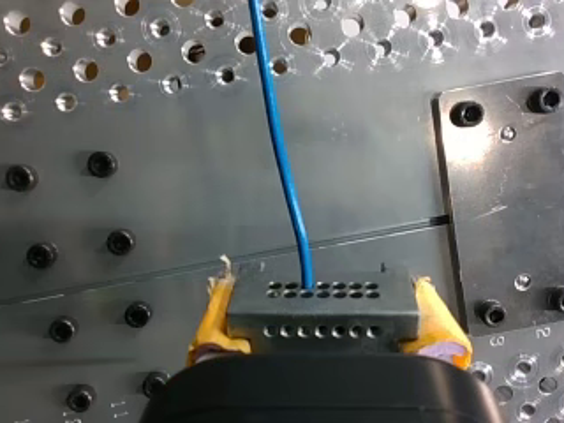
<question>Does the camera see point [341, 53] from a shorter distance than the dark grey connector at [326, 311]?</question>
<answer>no</answer>
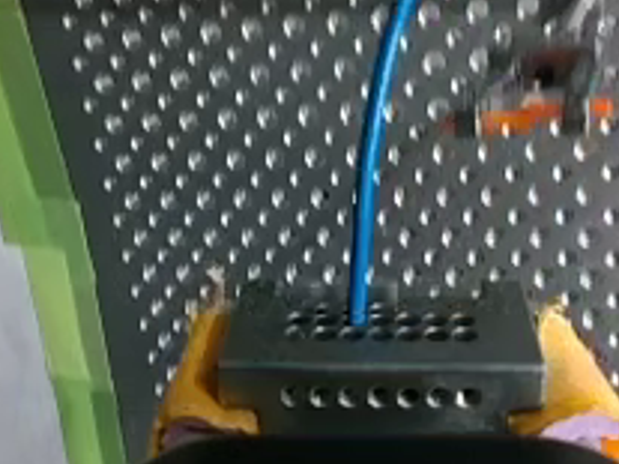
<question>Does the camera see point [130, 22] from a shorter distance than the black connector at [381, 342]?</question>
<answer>no</answer>
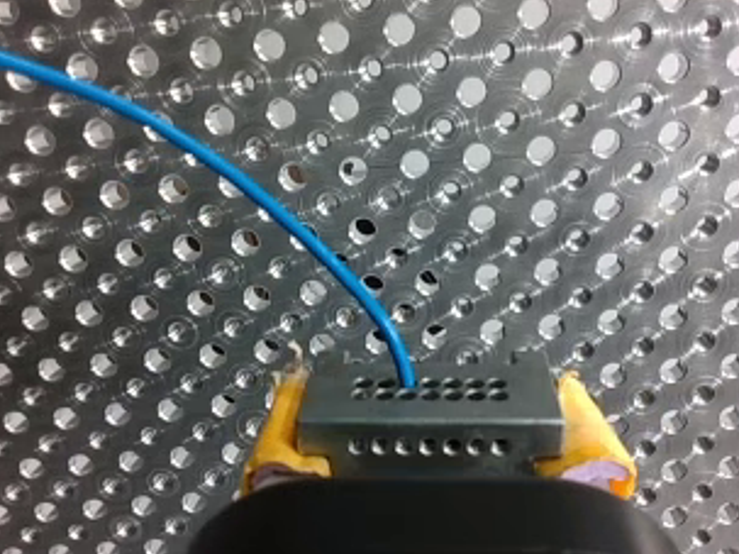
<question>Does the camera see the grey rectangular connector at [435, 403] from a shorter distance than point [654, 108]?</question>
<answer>yes</answer>
